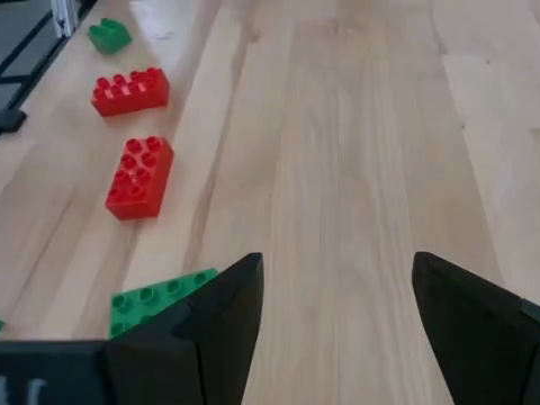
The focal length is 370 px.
i need the depth for the point at (344,271) 217mm
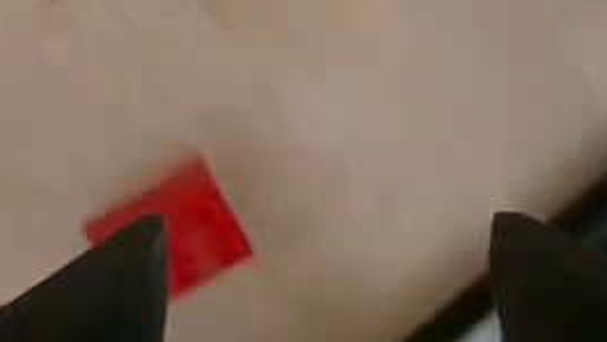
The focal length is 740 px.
i need the depth for the point at (211,322) 281mm
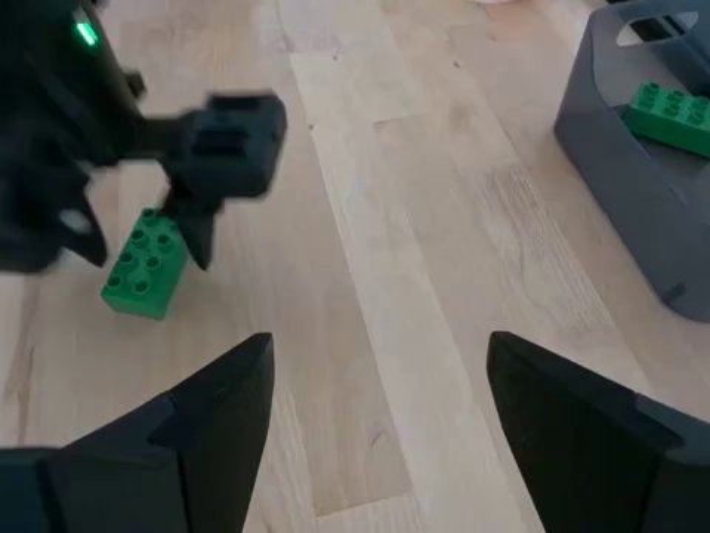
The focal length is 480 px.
i need the depth for the point at (286,179) 326mm
